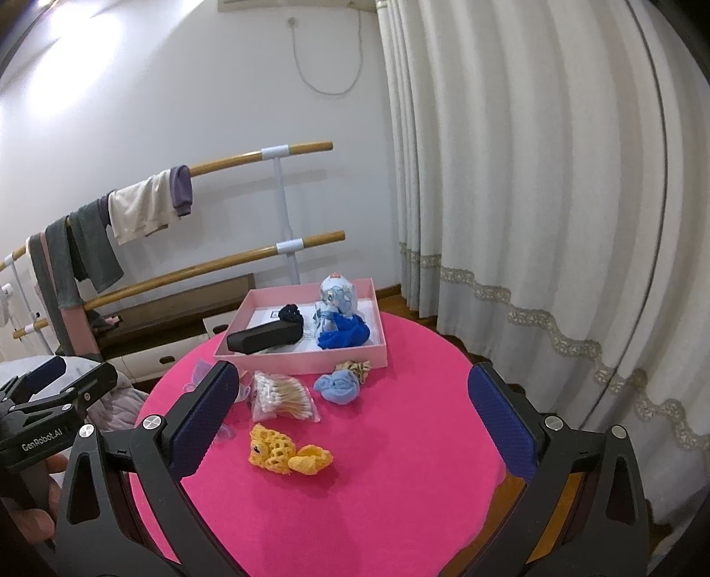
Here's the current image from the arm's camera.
the point at (517, 363) vs the point at (322, 178), which is further away

the point at (322, 178)

Looking at this photo, would you say the point at (332, 488) is nearer to the camera than the point at (586, 263)? Write 1 for yes and 0 for no.

1

What's the distance from my viewpoint to the point at (311, 448) (m)? Round it.

approx. 0.28 m

For this image, determine the depth of the point at (477, 495). Measure in m. Round it.

approx. 0.21 m

How far does the camera sit from the point at (525, 262) (m)? Round it.

approx. 0.88 m

What is the Euclidean distance between the point at (525, 262) and the point at (477, 495) (m)? Round it.

approx. 0.89 m

